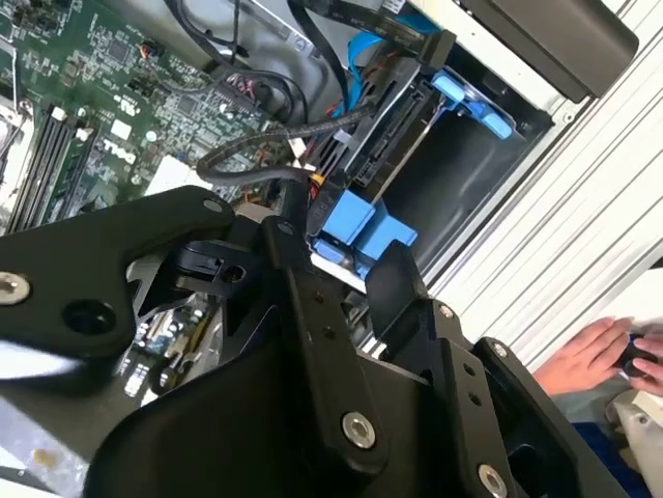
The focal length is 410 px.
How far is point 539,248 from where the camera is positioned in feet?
1.340

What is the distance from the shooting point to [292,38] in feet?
1.030

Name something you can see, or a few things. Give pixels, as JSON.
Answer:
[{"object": "braided black wire", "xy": [260, 136]}]

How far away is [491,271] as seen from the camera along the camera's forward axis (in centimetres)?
41.7

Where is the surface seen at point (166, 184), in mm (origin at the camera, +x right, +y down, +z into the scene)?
(-137, -53, 342)

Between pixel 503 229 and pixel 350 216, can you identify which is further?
pixel 503 229

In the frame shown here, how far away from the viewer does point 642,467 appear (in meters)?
0.674

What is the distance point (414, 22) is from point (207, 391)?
0.567 ft

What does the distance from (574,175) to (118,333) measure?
411 mm

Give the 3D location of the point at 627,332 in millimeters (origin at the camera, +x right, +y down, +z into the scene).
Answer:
(422, 121, 575)

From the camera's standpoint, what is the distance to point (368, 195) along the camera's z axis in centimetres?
22.2

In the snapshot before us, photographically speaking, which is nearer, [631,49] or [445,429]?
[445,429]

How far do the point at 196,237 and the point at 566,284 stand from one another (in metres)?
0.434

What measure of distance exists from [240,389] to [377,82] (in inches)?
8.07

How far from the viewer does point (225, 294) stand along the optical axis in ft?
0.376

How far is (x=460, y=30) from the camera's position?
17.2cm

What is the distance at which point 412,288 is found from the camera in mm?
130

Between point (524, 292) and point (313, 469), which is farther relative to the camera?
point (524, 292)
